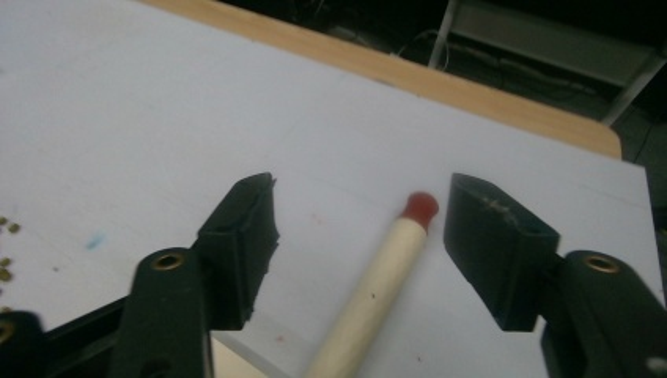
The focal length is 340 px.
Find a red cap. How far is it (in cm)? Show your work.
Pixel: (420, 211)
Opposite edges: (408, 202), (435, 215)
Size in the image = sqrt((435 - 408)^2 + (215 - 202)^2) = 30 px
Physical size: about 2.1 cm
Distance from the camera = focal length * physical size / size in the image = 340 * 2.1 / 30 = 23.8 cm
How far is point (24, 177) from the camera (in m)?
0.236
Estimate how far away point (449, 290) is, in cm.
20.7
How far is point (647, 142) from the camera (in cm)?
145.3
